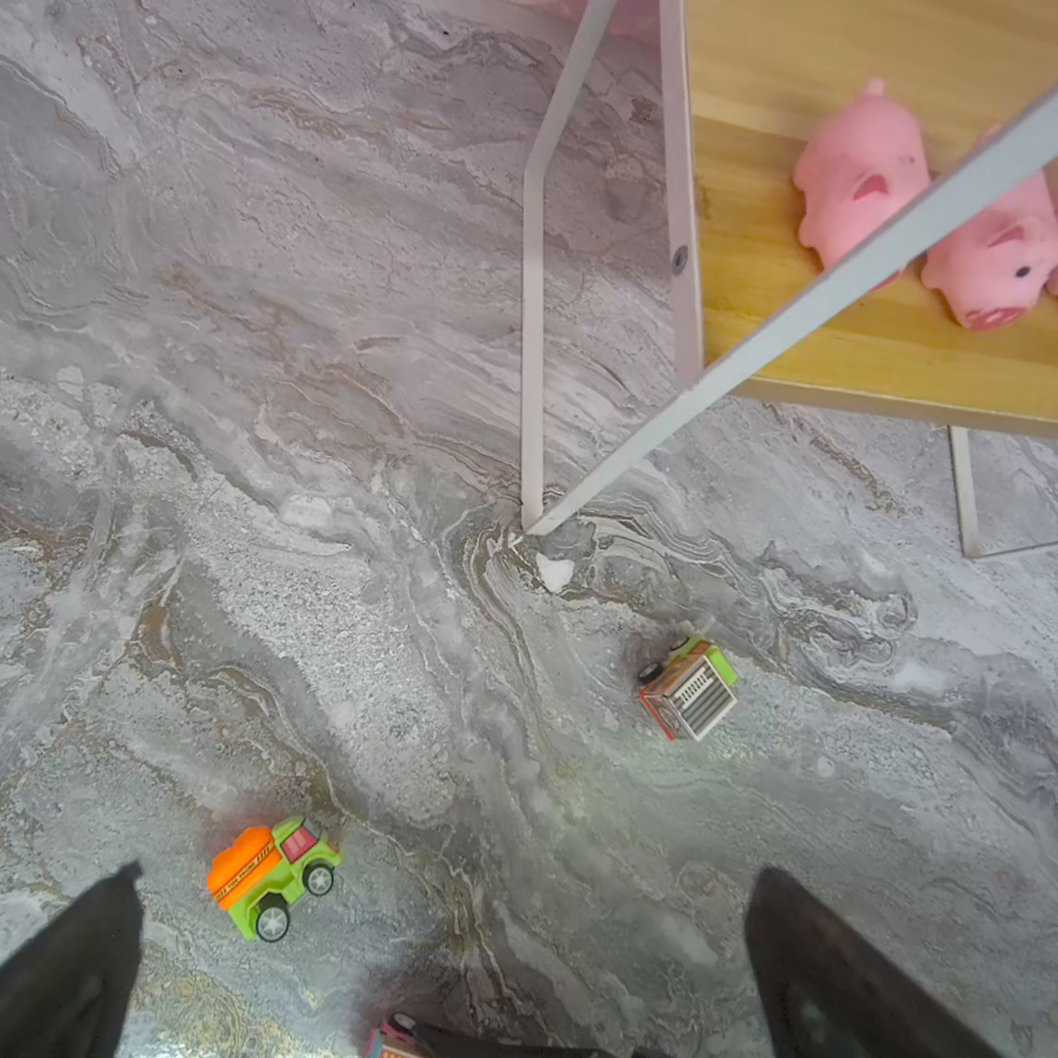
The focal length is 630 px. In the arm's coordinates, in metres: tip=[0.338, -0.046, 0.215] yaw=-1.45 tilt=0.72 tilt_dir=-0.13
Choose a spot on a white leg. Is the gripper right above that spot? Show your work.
White leg: pixel (528, 365)
Spot straight below the gripper: (351, 764)
Gap right in the image ~ 0.090 m
Gap up in the image ~ 0.196 m
Image right, in the arm's axes = (cos(yaw), sin(yaw)) = (cos(-1.45), sin(-1.45)) = (0.121, -0.993)
Image up, in the arm's axes = (-sin(yaw), cos(yaw)) = (0.993, 0.121)
Move = gap right * image right + gap up * image up = 0.090 * (0.121, -0.993) + 0.196 * (0.993, 0.121) = (0.206, -0.066) m
New position = tip + move = (0.338, -0.046) + (0.206, -0.066) = (0.544, -0.112) m
Distance to move = sqrt(0.206**2 + (-0.066)**2) = 0.216 m
Lined up (within 0.02 m)? 0.216 >= 0.02, so no
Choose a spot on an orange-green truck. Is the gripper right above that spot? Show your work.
Orange-green truck: pixel (280, 862)
Spot straight below the gripper: (351, 764)
Gap right in the image ~ -0.029 m
Gap up in the image ~ -0.034 m
Image right, in the arm's axes = (cos(yaw), sin(yaw)) = (cos(-1.45), sin(-1.45)) = (0.121, -0.993)
Image up, in the arm's axes = (-sin(yaw), cos(yaw)) = (0.993, 0.121)
Move = gap right * image right + gap up * image up = -0.029 * (0.121, -0.993) + (-0.034) * (0.993, 0.121) = (-0.037, 0.025) m
New position = tip + move = (0.338, -0.046) + (-0.037, 0.025) = (0.301, -0.021) m
Distance to move = sqrt((-0.037)**2 + 0.025**2) = 0.045 m
Lined up (within 0.02 m)? 0.045 >= 0.02, so no
